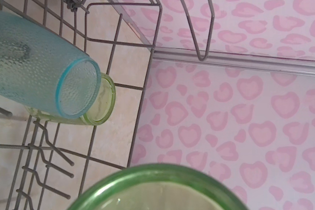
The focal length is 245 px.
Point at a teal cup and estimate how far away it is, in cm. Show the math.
Location: (39, 72)
Opposite edges: (17, 101), (47, 30)
Apparent size = √((47 − 17)² + (101 − 30)²) = 77 px
Physical size ≈ 6.9 cm
Depth = focal length × physical size ÷ apparent size = 245 × 6.9 ÷ 77 = 22.0 cm
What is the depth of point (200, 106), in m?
0.760
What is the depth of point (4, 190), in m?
0.350
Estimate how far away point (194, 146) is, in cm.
74.5
